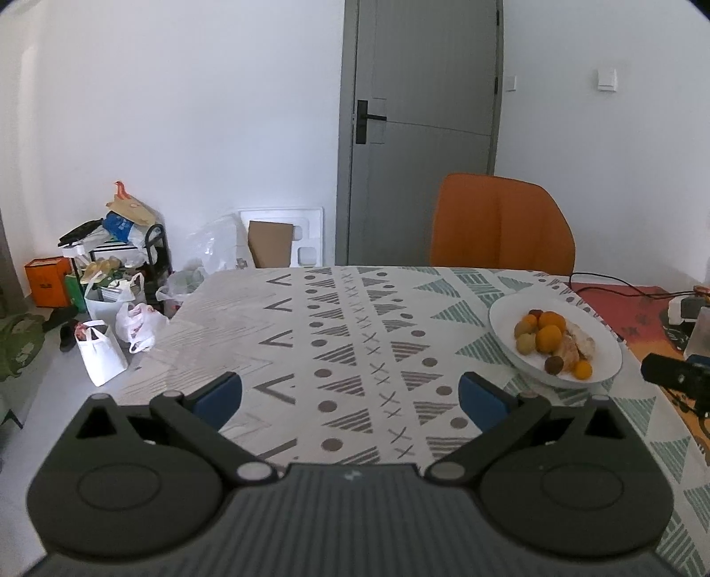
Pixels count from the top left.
Tell me the distance from the viewpoint to the white plate near (510,311). [mm] 442 millimetres.
Work out how far the dark brown fruit near (554,365) is from the camera's viewpoint. [mm] 346 millimetres.
How far back from the lens is the small orange fruit near (582,369)? [mm] 334 millimetres.
Let me know the depth of the spot at pixel (531,342). [mm] 380 millimetres.
I'd like the distance from the camera to the spot at pixel (449,201). [mm] 797 millimetres.
